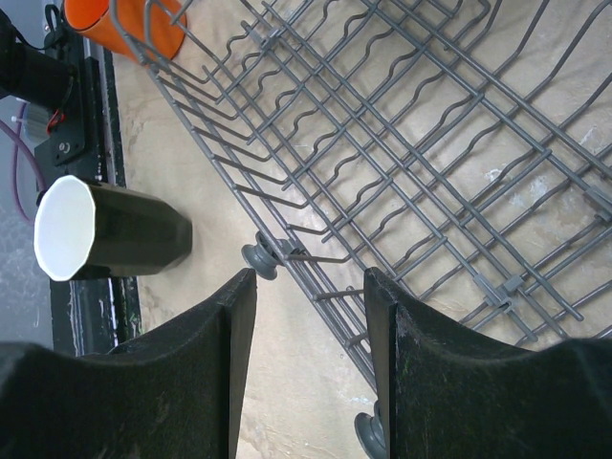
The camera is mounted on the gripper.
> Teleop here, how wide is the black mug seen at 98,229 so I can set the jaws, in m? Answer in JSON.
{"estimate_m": 0.076}
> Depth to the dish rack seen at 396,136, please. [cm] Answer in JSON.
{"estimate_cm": 28.9}
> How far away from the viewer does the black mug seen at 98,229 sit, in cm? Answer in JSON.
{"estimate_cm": 28.0}
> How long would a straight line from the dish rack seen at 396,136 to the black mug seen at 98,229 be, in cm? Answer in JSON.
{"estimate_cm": 23.6}
